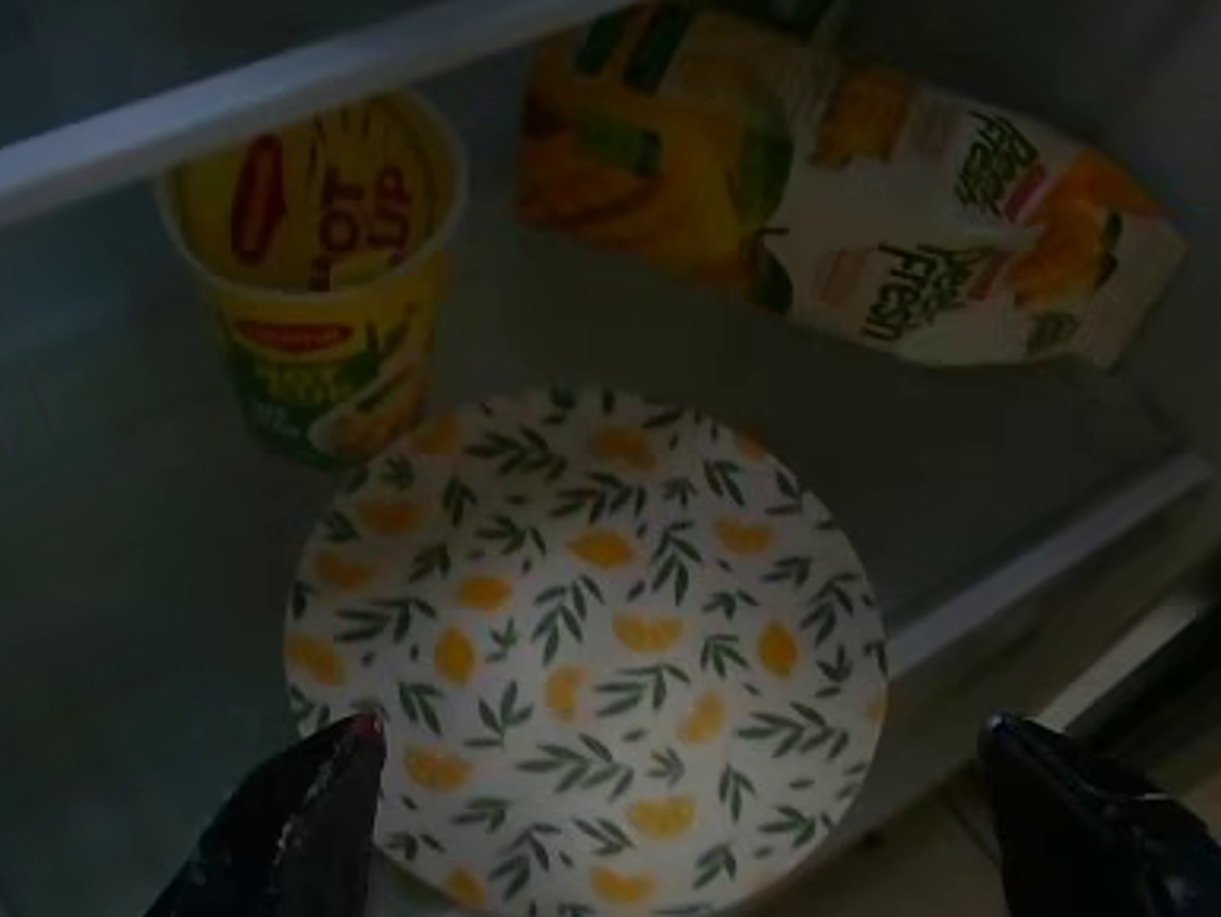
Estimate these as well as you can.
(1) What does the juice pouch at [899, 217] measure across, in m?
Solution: 0.063 m
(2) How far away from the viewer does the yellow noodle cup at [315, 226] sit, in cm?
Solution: 27.5 cm
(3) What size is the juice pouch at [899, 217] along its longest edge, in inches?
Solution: 6.6 in
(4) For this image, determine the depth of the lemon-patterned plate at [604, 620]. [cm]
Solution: 30.2 cm
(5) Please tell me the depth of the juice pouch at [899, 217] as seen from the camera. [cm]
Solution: 30.5 cm
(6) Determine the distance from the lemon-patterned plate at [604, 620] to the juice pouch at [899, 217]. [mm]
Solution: 120 mm
